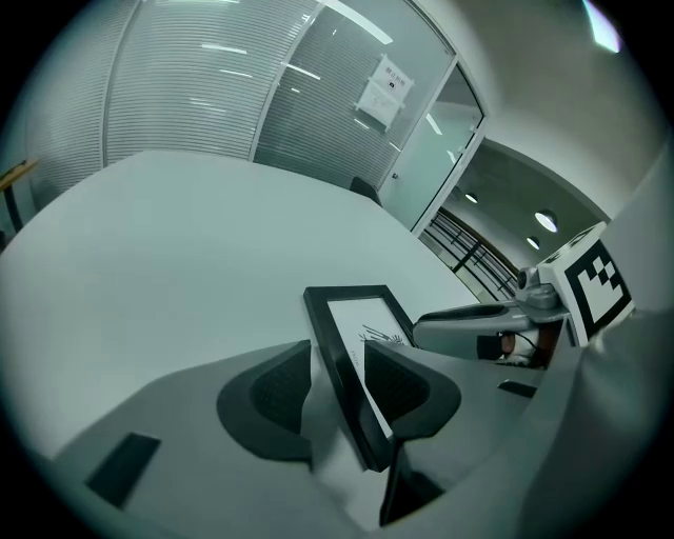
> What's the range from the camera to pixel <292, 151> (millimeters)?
930 mm
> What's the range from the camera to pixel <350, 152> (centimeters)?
108.8 cm
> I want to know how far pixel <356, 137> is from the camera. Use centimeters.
101.5 cm
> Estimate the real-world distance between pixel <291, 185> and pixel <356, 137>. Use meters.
0.992 m
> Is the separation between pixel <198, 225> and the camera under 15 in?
yes
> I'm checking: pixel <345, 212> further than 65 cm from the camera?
no
